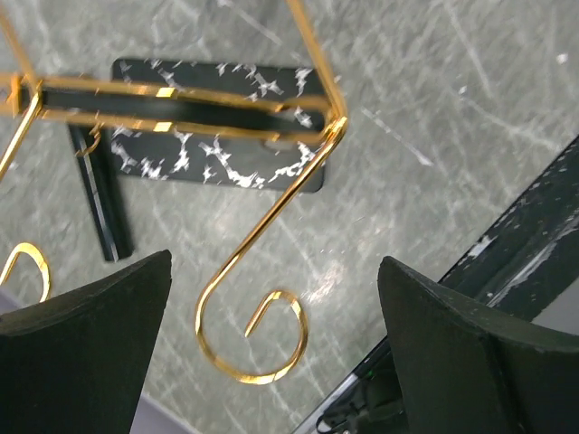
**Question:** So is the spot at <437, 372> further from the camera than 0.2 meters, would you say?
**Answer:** no

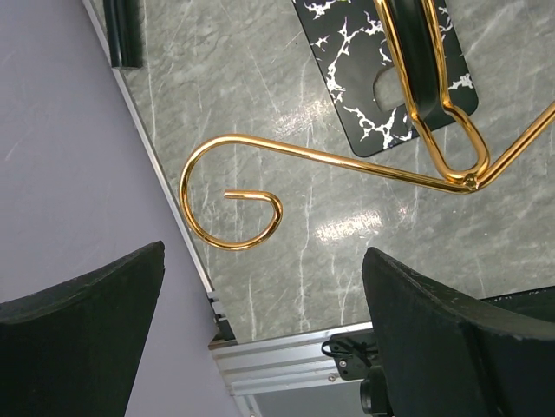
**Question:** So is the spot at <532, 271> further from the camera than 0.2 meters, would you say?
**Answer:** yes

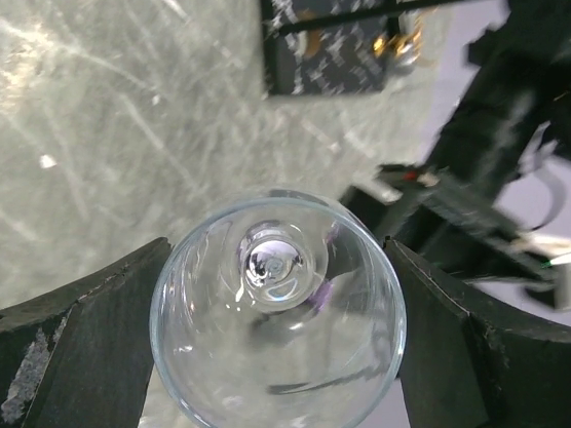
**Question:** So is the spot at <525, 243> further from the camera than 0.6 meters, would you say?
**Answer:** no

